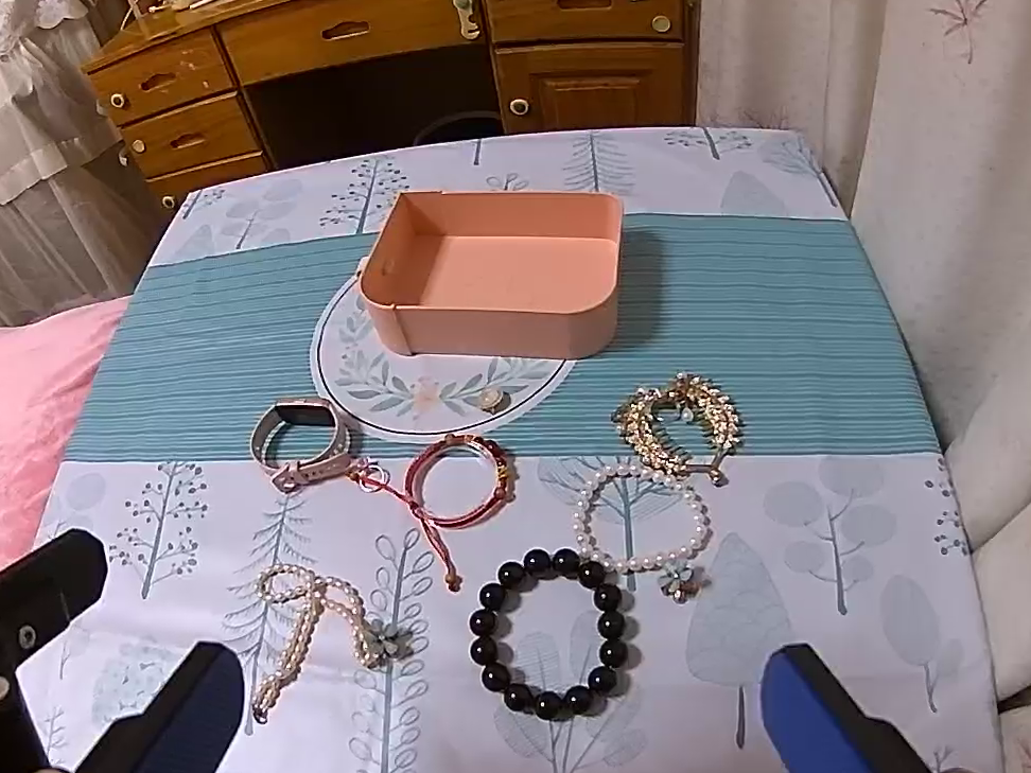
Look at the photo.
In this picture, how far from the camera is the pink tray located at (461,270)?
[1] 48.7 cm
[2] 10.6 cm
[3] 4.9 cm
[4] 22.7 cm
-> 1
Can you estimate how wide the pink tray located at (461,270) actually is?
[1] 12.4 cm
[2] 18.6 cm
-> 2
